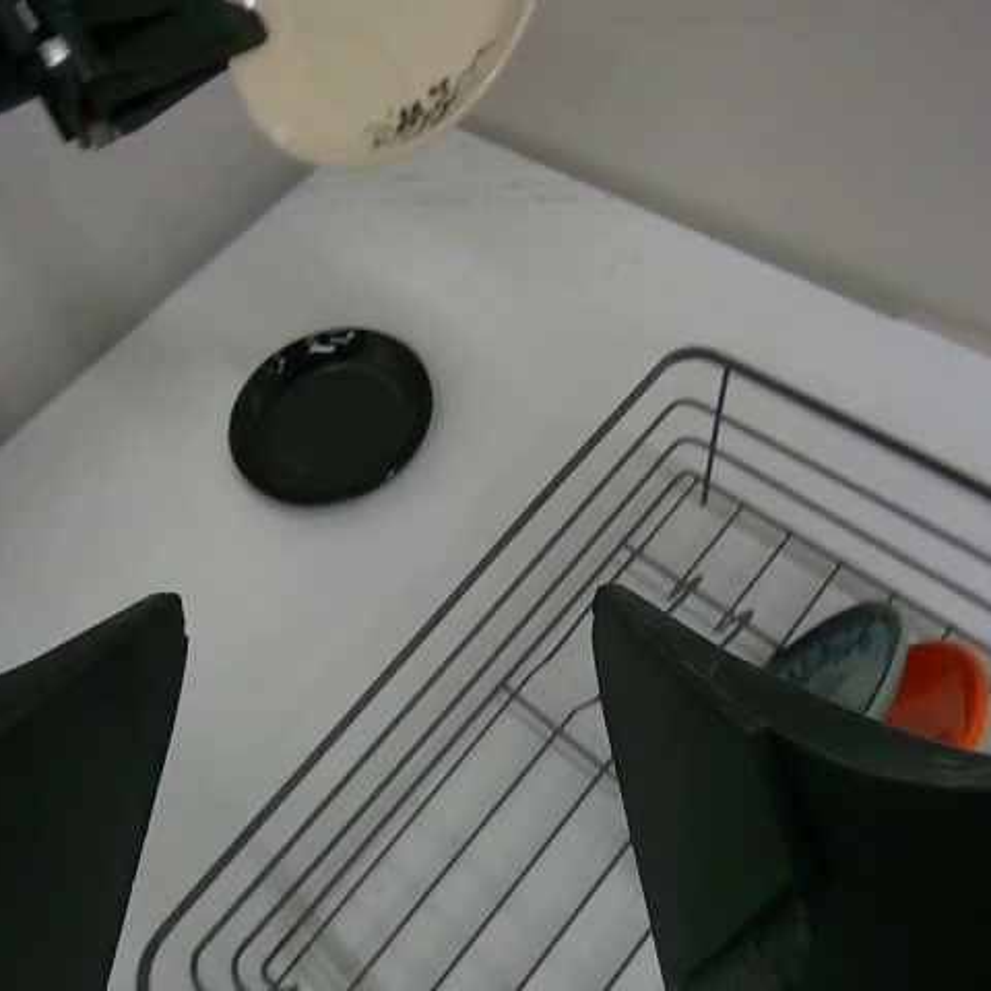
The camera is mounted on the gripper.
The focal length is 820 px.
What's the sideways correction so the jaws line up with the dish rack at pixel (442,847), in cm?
right: 1.9 centimeters

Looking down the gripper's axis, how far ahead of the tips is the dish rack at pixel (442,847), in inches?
approx. 2.3 inches

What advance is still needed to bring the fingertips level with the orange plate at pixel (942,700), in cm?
approx. 6.0 centimeters

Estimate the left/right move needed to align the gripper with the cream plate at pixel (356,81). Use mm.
left: 19 millimeters

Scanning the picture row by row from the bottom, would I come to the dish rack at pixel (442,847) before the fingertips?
yes

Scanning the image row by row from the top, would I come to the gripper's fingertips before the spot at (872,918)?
yes

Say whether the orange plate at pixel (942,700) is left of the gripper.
no

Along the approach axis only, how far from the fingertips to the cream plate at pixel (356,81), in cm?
approx. 27.4 centimeters

